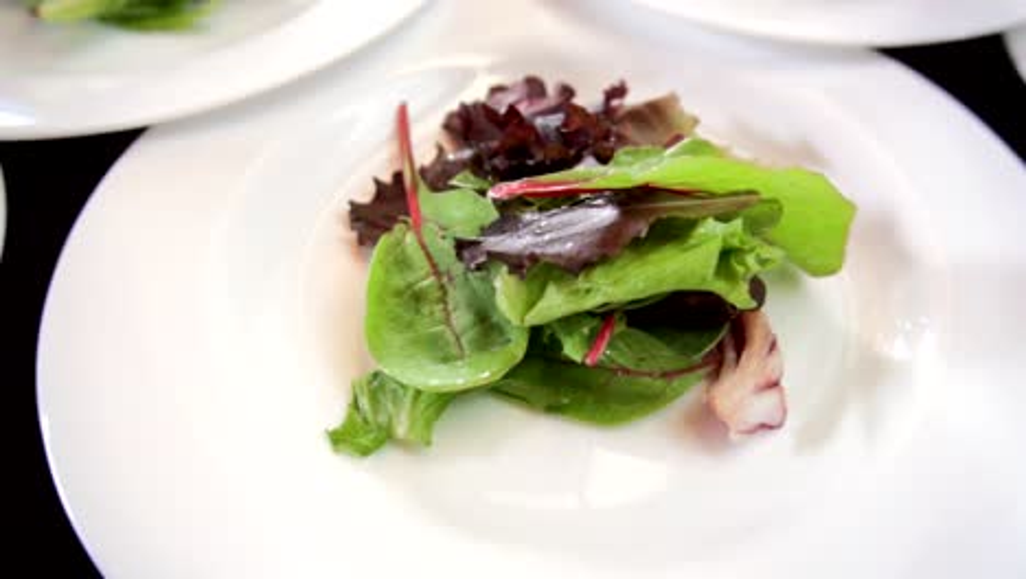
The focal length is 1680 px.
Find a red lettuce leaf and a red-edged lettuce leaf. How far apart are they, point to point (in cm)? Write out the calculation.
Red lettuce leaf: at (586, 229), depth ≈ 44.4 cm
Red-edged lettuce leaf: at (722, 176), depth ≈ 45.3 cm
Offset in the image plane ≈ 4.0 cm
Depth offset = 45.3 − 44.4 = 0.9 cm
Distance = √(offset in the image plane² + depth offset²) = √(4.0² + 0.9²) = 4.1 cm
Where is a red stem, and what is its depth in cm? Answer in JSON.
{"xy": [566, 189], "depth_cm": 45.2}
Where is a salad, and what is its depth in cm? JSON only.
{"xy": [579, 266], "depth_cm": 44.1}
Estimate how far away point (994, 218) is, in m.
0.491
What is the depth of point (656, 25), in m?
0.548
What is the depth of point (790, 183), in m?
0.465
